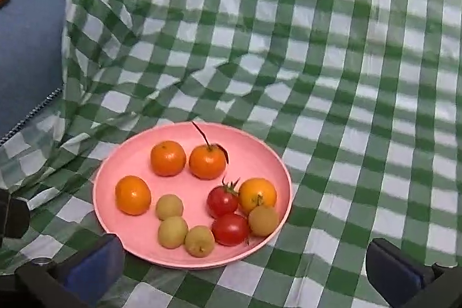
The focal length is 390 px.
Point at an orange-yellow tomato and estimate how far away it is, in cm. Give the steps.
Pixel: (131, 190)
Edges: (133, 175), (133, 215)
Size in the image = 215 − 175 = 40 px
Physical size ≈ 3.8 cm
Depth = focal length × physical size ÷ size in the image = 390 × 3.8 ÷ 40 = 37.0 cm
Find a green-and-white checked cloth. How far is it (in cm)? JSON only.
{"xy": [431, 22], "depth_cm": 55.5}
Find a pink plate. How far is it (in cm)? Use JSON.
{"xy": [250, 157], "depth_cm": 43.4}
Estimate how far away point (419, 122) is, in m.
0.512
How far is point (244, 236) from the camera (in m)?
0.345
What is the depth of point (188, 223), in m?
0.370
